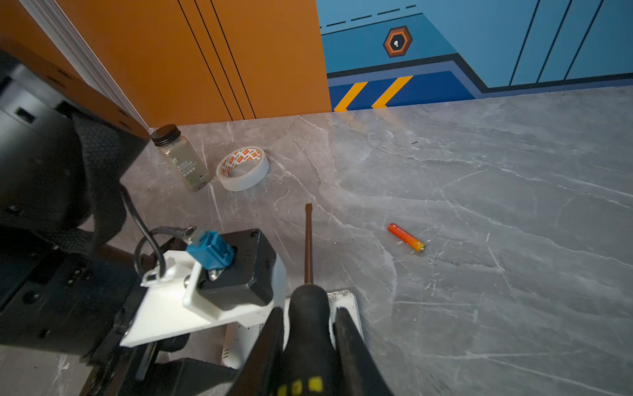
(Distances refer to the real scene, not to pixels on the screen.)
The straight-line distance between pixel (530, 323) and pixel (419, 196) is 15.0 centimeters.
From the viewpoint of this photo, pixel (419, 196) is 29.1 centimeters away.
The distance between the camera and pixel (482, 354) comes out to 17.3 centimeters.
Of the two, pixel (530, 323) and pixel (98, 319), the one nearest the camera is pixel (98, 319).
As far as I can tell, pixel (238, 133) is 54.1 centimeters from the camera.
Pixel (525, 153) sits 29.9 centimeters from the camera.
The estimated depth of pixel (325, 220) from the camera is 29.9 centimeters.
